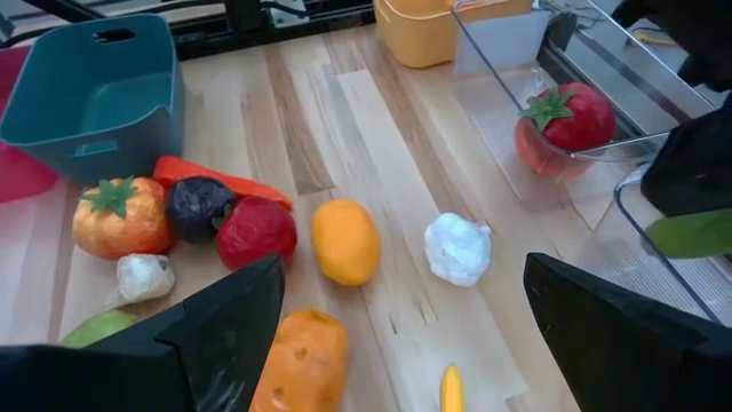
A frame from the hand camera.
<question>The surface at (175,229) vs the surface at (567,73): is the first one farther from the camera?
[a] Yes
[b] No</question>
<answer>[b]</answer>
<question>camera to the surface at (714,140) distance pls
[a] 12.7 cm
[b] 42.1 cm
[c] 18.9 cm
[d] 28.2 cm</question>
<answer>[a]</answer>
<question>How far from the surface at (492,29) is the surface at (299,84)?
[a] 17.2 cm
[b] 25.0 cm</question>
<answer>[b]</answer>
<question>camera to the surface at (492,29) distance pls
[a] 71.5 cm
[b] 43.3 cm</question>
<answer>[b]</answer>
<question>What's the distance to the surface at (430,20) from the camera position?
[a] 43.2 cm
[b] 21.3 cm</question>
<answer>[a]</answer>
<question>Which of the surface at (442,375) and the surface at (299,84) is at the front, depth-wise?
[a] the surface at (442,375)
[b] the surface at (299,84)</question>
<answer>[a]</answer>
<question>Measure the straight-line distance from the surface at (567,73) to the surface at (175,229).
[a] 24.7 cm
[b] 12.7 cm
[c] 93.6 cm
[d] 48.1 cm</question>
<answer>[d]</answer>
